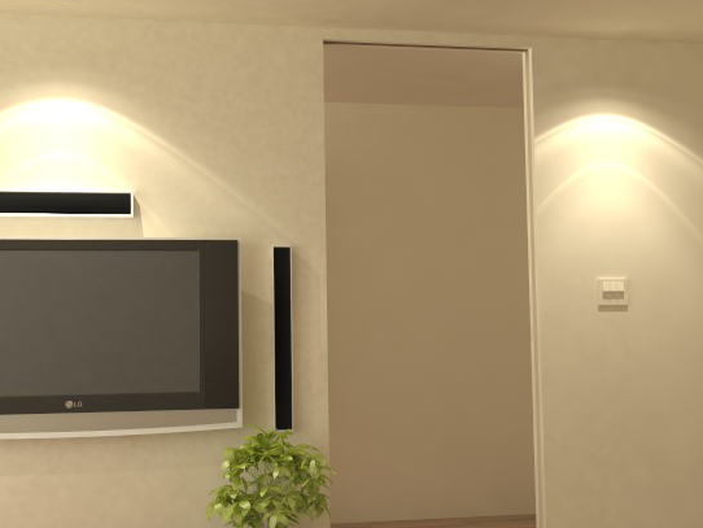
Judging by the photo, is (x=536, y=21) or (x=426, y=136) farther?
(x=426, y=136)

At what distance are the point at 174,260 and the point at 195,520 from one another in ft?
3.45

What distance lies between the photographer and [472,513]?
325 inches

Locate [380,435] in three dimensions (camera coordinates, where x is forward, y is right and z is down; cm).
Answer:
(815, 20, 121)

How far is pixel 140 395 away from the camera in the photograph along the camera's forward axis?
14.8ft

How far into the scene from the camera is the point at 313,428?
4765 millimetres

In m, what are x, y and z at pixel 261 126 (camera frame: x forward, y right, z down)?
(4.80, -0.38, -0.58)

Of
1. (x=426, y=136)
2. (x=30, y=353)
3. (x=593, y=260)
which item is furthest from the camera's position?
(x=426, y=136)

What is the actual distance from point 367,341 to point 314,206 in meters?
3.45

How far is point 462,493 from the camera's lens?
8256 mm

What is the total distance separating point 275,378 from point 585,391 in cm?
138

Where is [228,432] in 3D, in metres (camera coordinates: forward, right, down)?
(4.69, -0.50, 0.68)

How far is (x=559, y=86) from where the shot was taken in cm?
512

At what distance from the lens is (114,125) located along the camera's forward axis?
4.66 m

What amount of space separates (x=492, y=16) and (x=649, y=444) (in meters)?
1.99

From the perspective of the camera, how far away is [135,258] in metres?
4.53

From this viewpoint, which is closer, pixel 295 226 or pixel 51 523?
pixel 51 523

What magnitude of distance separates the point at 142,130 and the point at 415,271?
389cm

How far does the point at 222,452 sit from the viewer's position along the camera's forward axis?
4.68 m

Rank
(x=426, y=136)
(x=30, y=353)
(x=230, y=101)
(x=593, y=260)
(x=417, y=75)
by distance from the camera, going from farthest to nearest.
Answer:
1. (x=426, y=136)
2. (x=417, y=75)
3. (x=593, y=260)
4. (x=230, y=101)
5. (x=30, y=353)

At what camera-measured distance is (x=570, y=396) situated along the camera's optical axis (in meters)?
5.03

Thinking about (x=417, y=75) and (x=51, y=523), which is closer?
(x=51, y=523)

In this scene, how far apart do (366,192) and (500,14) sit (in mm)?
3575
